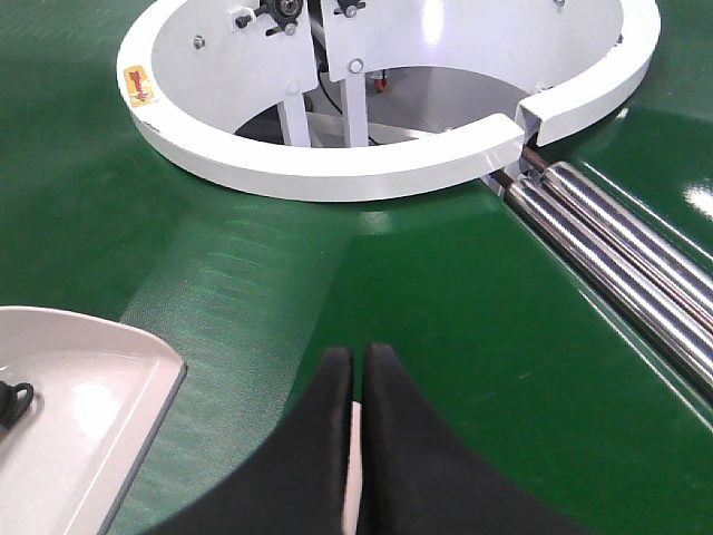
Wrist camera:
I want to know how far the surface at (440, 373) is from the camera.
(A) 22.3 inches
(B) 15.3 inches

(B) 15.3 inches

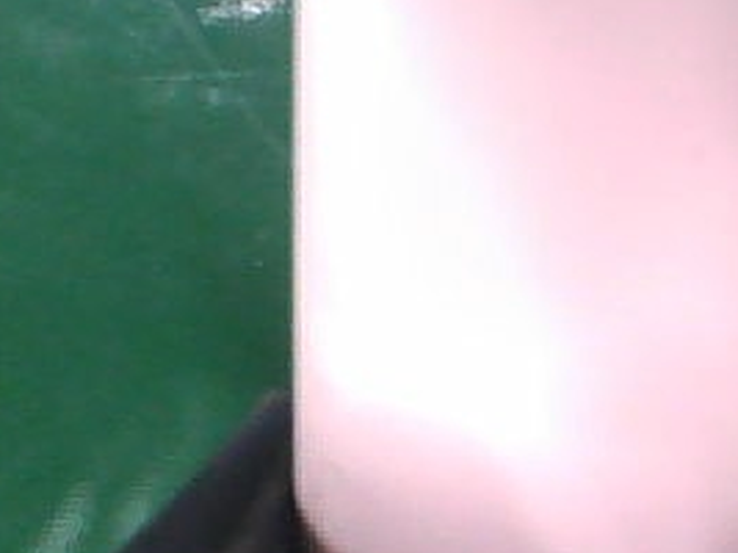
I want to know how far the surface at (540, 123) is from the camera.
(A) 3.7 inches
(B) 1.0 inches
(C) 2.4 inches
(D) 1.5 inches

(A) 3.7 inches

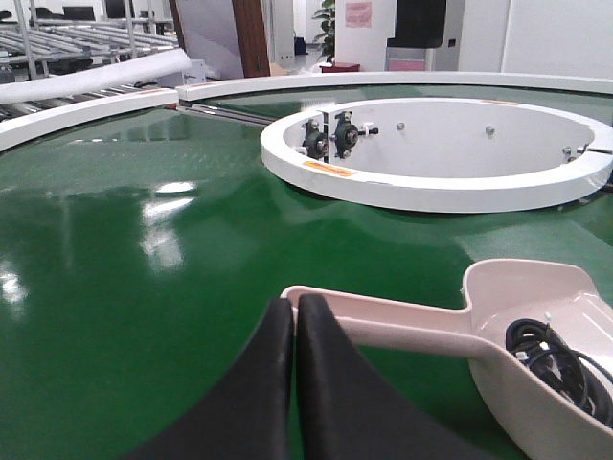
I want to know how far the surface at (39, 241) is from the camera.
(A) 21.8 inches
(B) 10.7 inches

(A) 21.8 inches

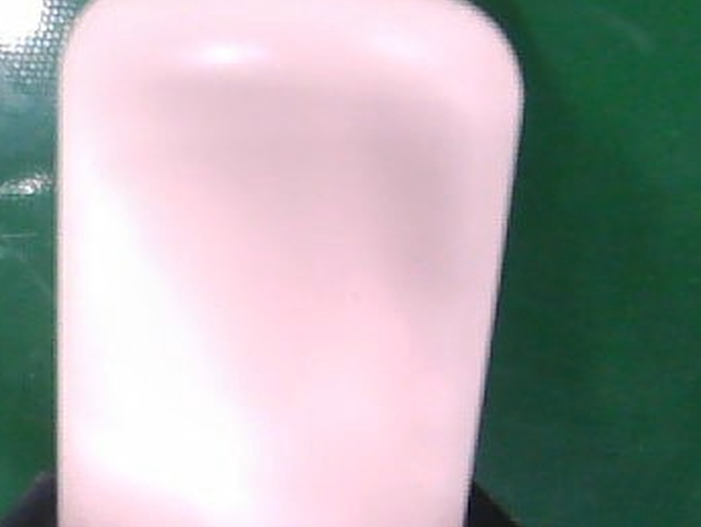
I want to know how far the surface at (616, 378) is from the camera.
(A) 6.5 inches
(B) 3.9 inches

(A) 6.5 inches

